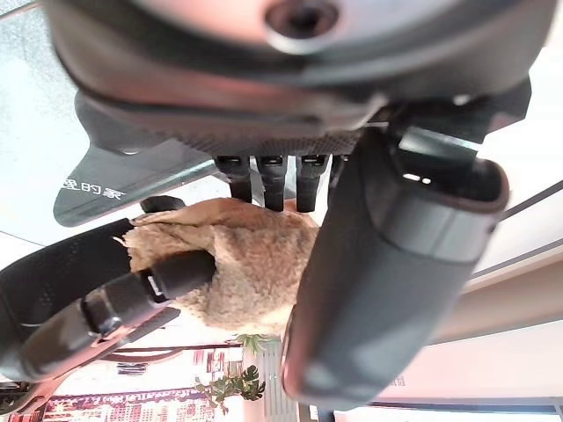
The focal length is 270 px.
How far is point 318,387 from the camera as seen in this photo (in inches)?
3.43

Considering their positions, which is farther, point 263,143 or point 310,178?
point 310,178

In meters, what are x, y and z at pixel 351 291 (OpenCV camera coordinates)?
(0.014, 0.018, 0.069)

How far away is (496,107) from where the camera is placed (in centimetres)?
5.4

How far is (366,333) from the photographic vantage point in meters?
0.073

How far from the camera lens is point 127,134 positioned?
0.351 meters

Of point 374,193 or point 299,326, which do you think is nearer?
point 374,193

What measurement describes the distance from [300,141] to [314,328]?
0.057 meters

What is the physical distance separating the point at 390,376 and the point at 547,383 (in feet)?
5.399

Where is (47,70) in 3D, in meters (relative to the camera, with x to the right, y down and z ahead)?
(-0.258, -0.158, 0.271)

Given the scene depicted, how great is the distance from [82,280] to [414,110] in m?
0.232

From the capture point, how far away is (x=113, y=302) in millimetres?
133

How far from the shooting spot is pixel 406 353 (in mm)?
76

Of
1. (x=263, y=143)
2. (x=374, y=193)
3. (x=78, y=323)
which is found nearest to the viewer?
(x=374, y=193)

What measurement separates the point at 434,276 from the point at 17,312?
24.6 centimetres

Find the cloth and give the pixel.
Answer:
[251,265]

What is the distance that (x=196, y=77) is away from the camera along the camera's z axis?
4.8 cm

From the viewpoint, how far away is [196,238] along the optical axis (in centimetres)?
16.2
